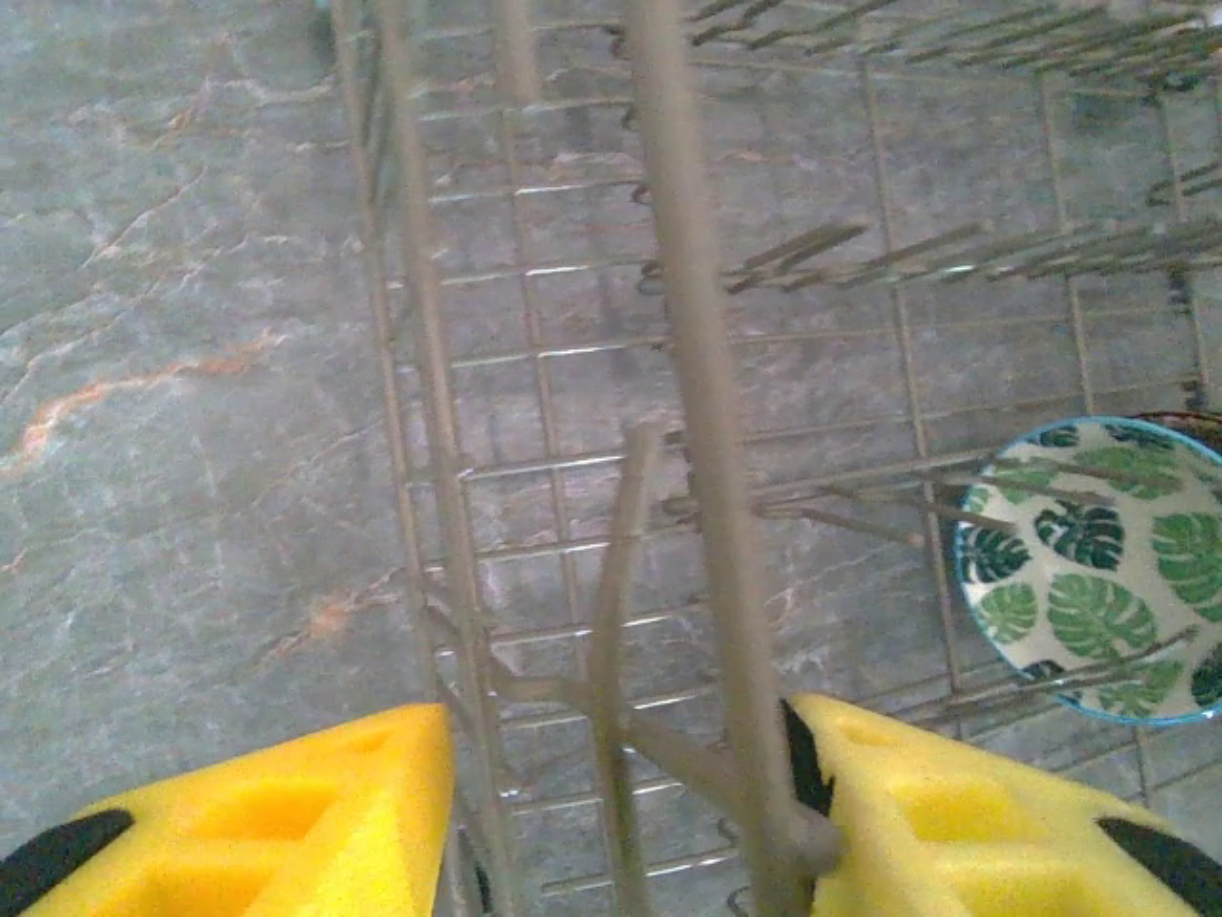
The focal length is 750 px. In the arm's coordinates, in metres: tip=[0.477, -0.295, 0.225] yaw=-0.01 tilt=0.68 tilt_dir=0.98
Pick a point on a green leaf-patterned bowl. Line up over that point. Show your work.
Green leaf-patterned bowl: pixel (1098, 568)
Spot straight below the gripper: (398, 609)
Offset right in the image ~ 0.305 m
Offset up in the image ~ 0.007 m
Image right, in the arm's axes = (cos(yaw), sin(yaw)) = (cos(-0.01), sin(-0.01)) = (1.000, -0.010)
Image up, in the arm's axes = (-sin(yaw), cos(yaw)) = (0.010, 1.000)
Move = offset right * image right + offset up * image up = 0.305 * (1.000, -0.010) + 0.007 * (0.010, 1.000) = (0.305, 0.004) m
New position = tip + move = (0.477, -0.295) + (0.305, 0.004) = (0.782, -0.291) m
Length of the move = sqrt(0.305**2 + 0.004**2) = 0.305 m
Lined up before the move (within 0.02 m)? 0.305 >= 0.02, so no
